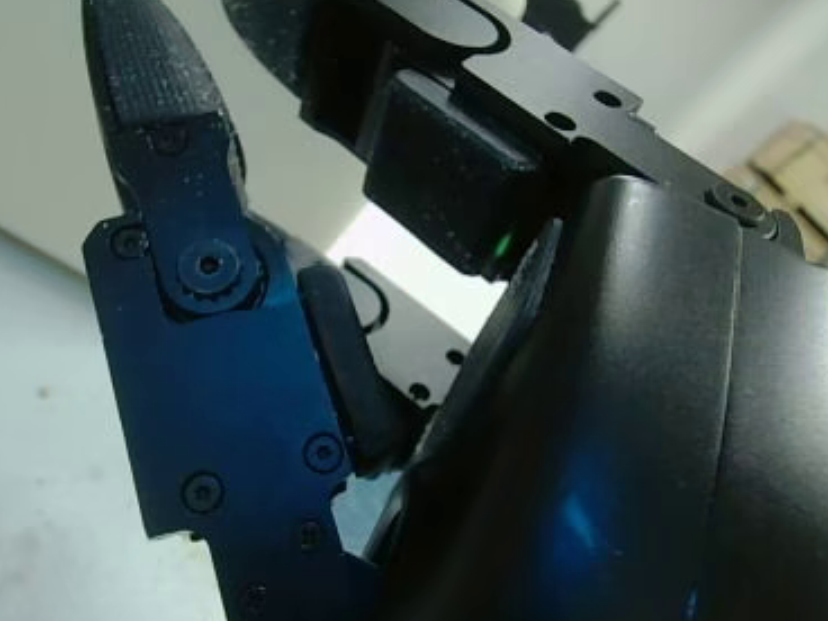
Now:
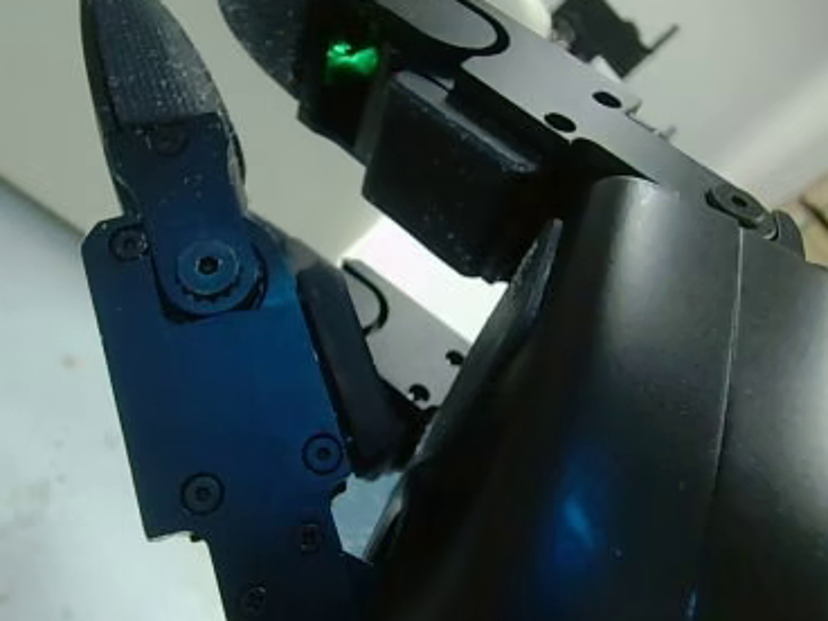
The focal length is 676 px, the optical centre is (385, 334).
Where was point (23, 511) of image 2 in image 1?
[13, 566]
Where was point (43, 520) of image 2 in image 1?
[36, 574]
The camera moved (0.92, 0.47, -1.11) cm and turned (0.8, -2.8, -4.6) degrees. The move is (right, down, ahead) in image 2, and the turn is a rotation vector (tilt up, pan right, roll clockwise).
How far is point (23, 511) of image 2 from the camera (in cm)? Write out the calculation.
Same point in image 1: (13, 566)
Lens distortion: small
Corrected for the turn = (13, 566) rotated by (-0.8, 2.8, 4.6) degrees = (36, 542)
Parallax in y = 542 - 511 = 31 px
Pixels from centre = 542 - 334 = 208 px
Depth = (focal length × move down - pixels from centre × move ahead) / parallax = (676 × 0.47 - 208 × (-1.11)) / 31 = (317.72 - (-230.88)) / 31 = 548.6 / 31 = 17.7 cm
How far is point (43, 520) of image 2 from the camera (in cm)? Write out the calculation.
Same point in image 1: (36, 574)
Lens distortion: small
Corrected for the turn = (36, 574) rotated by (-0.8, 2.8, 4.6) degrees = (57, 552)
Parallax in y = 552 - 520 = 32 px
Pixels from centre = 552 - 334 = 218 px
Depth = (focal length × move down - pixels from centre × move ahead) / parallax = (676 × 0.47 - 218 × (-1.11)) / 32 = (317.72 - (-241.98)) / 32 = 559.7 / 32 = 17.5 cm
